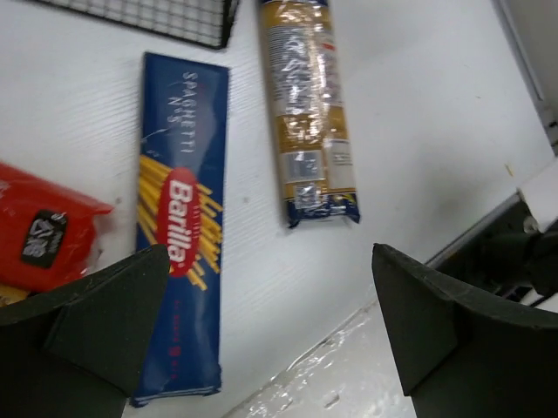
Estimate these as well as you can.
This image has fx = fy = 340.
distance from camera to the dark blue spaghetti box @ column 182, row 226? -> I'd say 25.9 centimeters.
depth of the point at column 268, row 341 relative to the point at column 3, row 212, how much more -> It's 9.9 centimeters farther away.
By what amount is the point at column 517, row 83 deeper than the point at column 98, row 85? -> 21.4 centimeters behind.
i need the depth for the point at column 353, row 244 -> Roughly 36.4 centimeters.
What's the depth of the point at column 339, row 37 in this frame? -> 38.1 centimeters or so.
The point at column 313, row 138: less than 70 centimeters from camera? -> Yes.
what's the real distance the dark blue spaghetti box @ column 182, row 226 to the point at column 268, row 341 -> The distance is about 14.1 centimeters.
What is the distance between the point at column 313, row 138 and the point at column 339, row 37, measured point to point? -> I get 14.2 centimeters.
